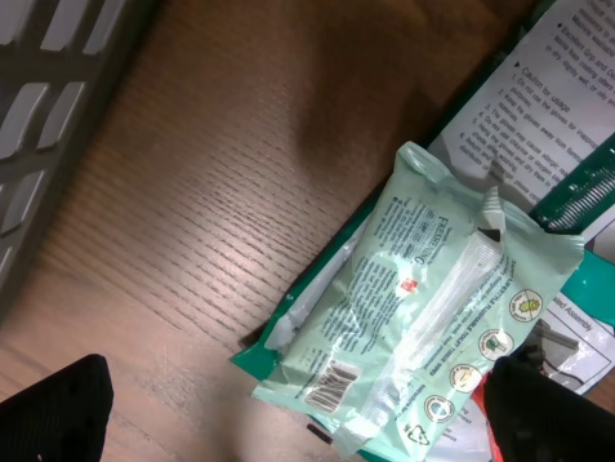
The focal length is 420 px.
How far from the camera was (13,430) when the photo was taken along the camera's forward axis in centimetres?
6.5

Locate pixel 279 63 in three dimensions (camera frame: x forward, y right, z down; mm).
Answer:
(180, -12, -72)

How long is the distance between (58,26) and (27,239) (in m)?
0.106

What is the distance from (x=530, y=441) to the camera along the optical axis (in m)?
0.081

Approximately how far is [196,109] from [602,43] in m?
0.163

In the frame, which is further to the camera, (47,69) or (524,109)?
(524,109)

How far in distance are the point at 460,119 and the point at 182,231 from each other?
13.6 centimetres

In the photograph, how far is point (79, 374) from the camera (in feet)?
0.278

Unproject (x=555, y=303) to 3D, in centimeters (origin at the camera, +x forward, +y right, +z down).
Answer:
(17.9, 10.5, 3.1)

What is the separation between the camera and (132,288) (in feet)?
0.711

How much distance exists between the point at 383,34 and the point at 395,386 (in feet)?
0.483

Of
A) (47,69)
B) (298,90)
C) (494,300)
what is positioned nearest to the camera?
(47,69)

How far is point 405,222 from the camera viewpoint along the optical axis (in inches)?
6.30

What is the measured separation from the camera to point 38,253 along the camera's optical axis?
0.713 feet

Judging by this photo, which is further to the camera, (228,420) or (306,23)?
(228,420)

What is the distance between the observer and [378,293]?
16.7cm

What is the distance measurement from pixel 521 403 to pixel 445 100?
0.429 feet

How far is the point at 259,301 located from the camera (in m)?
0.211

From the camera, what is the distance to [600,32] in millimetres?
156

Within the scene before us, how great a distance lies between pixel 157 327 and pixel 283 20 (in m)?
0.163

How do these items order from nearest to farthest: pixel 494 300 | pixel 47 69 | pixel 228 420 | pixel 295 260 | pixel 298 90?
1. pixel 47 69
2. pixel 494 300
3. pixel 298 90
4. pixel 295 260
5. pixel 228 420

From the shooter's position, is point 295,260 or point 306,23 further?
point 295,260

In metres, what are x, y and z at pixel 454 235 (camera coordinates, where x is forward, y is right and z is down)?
(0.158, 0.055, 0.002)
